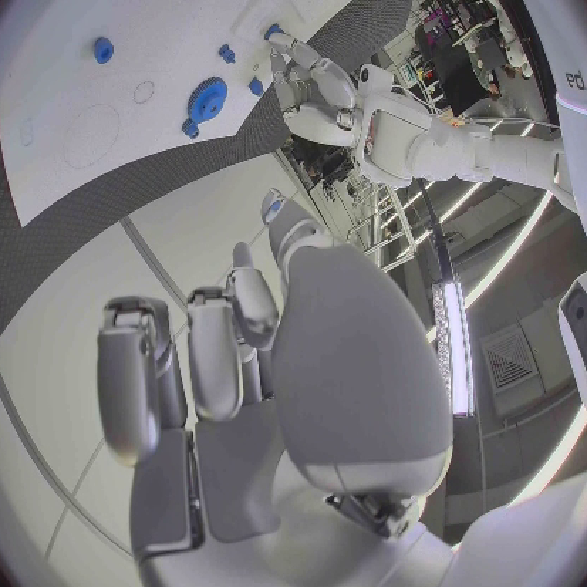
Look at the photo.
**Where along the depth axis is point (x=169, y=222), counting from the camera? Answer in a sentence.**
The camera is separated from point (x=169, y=222) by 858 mm.

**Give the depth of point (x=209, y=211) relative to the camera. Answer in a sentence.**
Relative to the camera, point (x=209, y=211) sits at a depth of 1011 mm.

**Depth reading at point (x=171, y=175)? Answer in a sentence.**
Point (x=171, y=175) lies at roughly 307 mm from the camera.

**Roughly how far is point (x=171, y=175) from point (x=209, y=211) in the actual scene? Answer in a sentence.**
distance from point (x=171, y=175) to point (x=209, y=211) is roughly 770 mm

